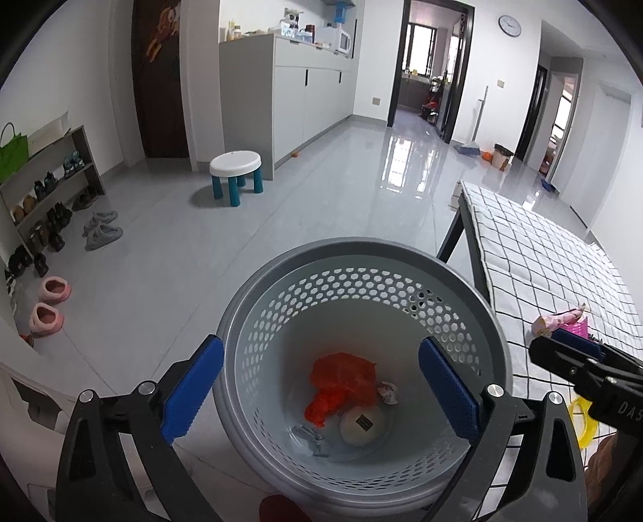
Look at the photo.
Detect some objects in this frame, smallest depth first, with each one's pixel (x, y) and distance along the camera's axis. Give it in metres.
- red plastic bag: [341, 379], 0.340 m
- white stool: [234, 166], 1.014 m
- trash can: [502, 156], 2.058 m
- broom: [472, 149], 2.257 m

